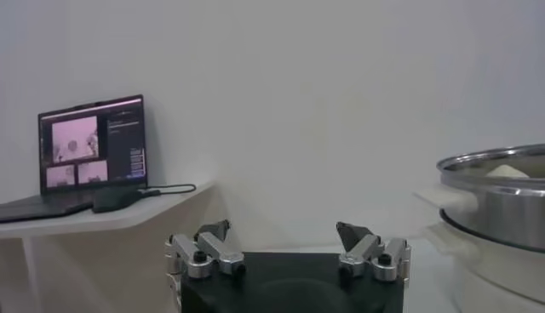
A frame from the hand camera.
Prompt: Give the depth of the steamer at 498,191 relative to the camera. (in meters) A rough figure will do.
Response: about 0.30 meters

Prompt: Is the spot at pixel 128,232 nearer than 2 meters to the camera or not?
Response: yes

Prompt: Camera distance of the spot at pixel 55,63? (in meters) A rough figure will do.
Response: about 0.86 meters

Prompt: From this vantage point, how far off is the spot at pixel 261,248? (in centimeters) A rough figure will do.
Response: about 76 centimeters

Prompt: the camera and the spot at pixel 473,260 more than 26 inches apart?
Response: no

